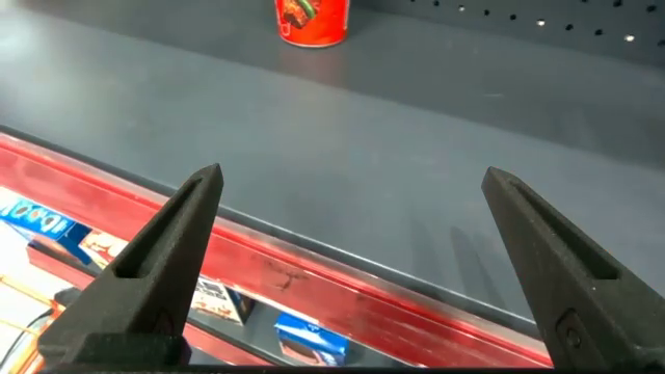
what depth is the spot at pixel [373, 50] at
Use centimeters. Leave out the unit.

33.9

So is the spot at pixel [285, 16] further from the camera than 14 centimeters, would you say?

yep

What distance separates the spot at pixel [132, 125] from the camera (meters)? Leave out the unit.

0.253

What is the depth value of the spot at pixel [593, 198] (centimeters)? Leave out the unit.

21.6

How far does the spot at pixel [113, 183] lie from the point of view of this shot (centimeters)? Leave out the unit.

22.4

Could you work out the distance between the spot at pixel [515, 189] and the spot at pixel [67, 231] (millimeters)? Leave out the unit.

732

